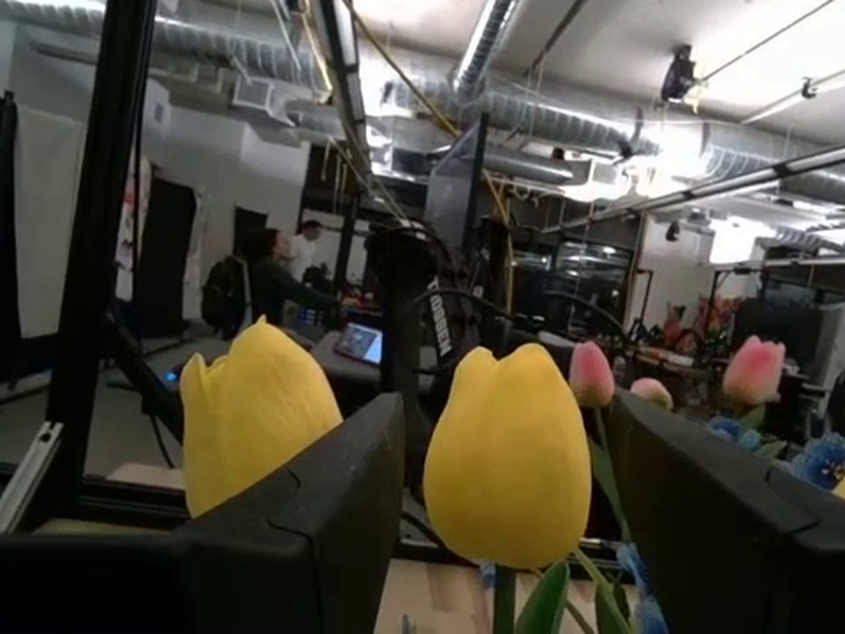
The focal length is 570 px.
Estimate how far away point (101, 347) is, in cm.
63.3
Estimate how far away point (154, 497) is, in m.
0.693
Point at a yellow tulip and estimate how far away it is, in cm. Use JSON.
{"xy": [509, 485], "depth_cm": 11.3}
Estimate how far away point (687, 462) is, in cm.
7.6
